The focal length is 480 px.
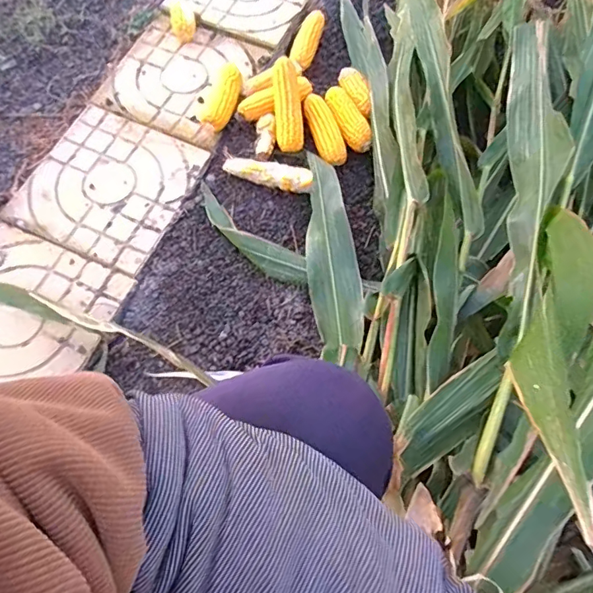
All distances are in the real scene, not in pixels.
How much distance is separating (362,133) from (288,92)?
0.516 ft

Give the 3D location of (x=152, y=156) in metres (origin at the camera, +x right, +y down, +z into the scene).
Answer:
(-0.273, -0.265, 0.919)

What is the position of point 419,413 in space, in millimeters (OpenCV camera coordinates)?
(150, 143, 590)

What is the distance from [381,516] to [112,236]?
71.7 centimetres

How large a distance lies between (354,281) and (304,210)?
191mm

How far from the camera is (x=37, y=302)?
78.5 centimetres

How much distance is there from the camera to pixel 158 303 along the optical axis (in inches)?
31.85

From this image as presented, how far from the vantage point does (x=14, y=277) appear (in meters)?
0.818

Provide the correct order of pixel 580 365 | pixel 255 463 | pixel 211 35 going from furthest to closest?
pixel 211 35 → pixel 580 365 → pixel 255 463

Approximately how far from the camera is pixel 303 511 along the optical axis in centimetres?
29.5

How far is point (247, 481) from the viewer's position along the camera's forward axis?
301 millimetres

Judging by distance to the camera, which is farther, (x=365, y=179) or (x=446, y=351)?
(x=365, y=179)

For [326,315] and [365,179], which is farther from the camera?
[365,179]

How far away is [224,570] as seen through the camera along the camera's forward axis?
0.920 feet

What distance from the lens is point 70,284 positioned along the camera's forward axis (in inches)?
32.16

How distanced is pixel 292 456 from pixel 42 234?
0.732 m

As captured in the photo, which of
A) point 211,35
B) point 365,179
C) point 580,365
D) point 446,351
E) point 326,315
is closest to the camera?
point 580,365

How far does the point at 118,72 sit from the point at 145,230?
39.0 cm

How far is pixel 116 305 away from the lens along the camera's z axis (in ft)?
2.641

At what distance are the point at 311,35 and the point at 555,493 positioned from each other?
91.6 centimetres

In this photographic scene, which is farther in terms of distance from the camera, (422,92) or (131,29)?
(131,29)

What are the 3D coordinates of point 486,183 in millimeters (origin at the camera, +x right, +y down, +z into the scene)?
(316, -189, 807)

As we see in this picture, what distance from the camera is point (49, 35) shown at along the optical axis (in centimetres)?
103.6
